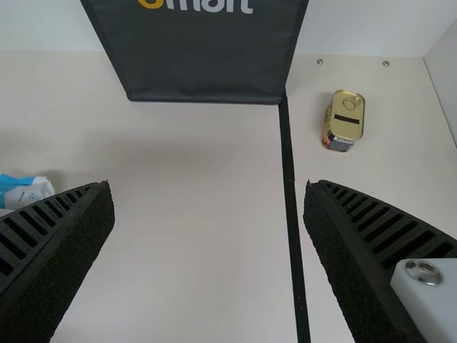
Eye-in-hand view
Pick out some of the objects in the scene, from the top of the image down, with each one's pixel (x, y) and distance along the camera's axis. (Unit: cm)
gold tin can: [344, 118], 47.0 cm
blue and white packet: [15, 194], 38.3 cm

